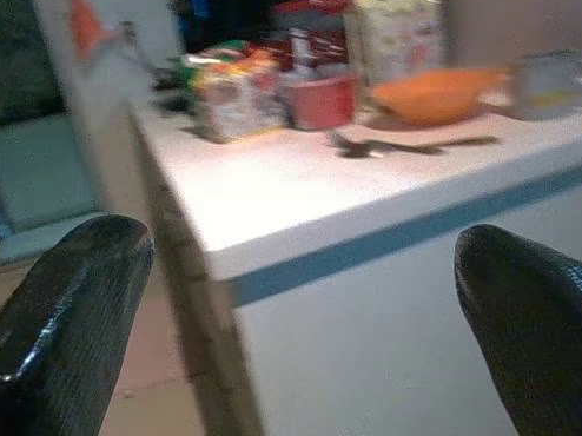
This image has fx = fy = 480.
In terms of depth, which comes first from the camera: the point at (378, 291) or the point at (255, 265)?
It's the point at (255, 265).

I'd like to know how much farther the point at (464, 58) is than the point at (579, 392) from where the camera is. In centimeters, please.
Roughly 77 centimetres farther from the camera.

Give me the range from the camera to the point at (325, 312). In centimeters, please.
It's roughly 51 centimetres from the lens.

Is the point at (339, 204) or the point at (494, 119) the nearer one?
The point at (339, 204), by the look of it.

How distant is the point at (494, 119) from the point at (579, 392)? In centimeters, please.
~68 centimetres

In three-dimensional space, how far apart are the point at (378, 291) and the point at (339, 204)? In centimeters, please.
approx 12 centimetres

